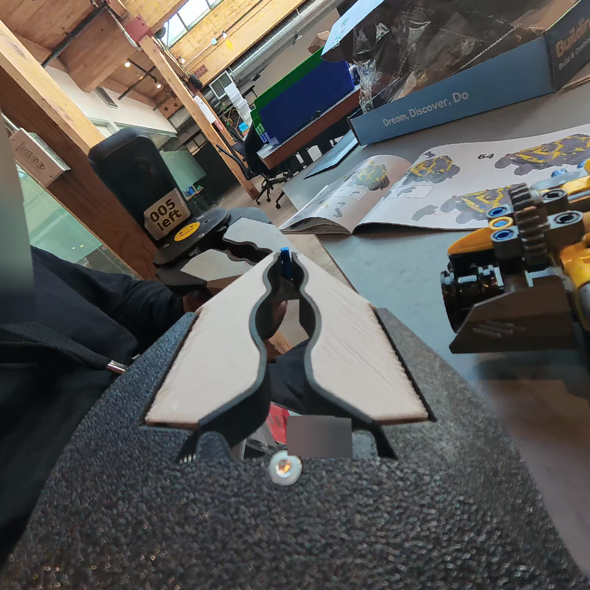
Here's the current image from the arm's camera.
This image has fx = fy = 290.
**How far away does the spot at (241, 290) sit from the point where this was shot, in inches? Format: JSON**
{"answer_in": 4.2}

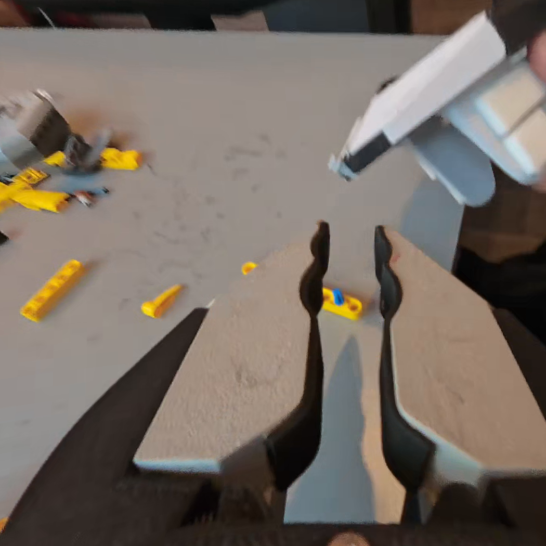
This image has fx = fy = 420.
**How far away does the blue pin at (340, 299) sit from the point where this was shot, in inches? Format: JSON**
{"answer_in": 8.0}

